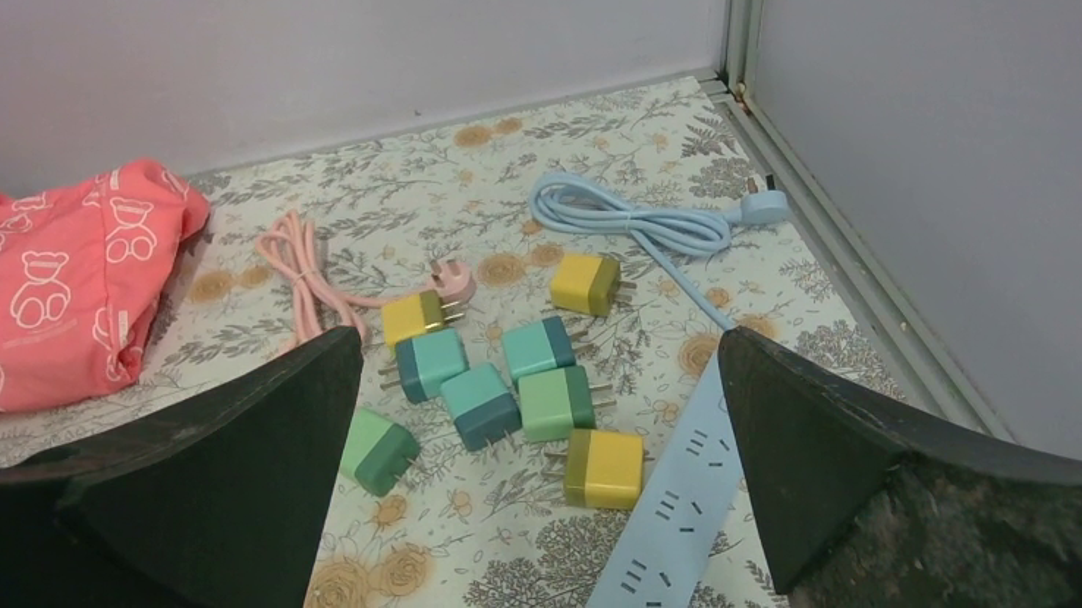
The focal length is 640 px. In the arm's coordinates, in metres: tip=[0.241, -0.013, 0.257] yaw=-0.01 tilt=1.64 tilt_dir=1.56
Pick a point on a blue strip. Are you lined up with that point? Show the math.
Blue strip: at (676, 491)
Spot straight below the gripper: below the picture
Gap right in the picture ≈ 0.043 m
Gap up in the picture ≈ 0.062 m
Picture right, in the arm's axes = (cos(yaw), sin(yaw)) = (cos(-0.01), sin(-0.01)) = (1.000, -0.010)
Picture up, in the arm's axes = (-sin(yaw), cos(yaw)) = (0.010, 1.000)
Move = gap right × picture right + gap up × picture up = 0.043 × (1.000, -0.010) + 0.062 × (0.010, 1.000) = (0.044, 0.062) m
Target = tip + move = (0.241, -0.013) + (0.044, 0.062) = (0.285, 0.049) m
Distance to move = √(0.044² + 0.062²) = 0.076 m
Lined up (within 0.02 m)? 0.076 ≥ 0.02, so no
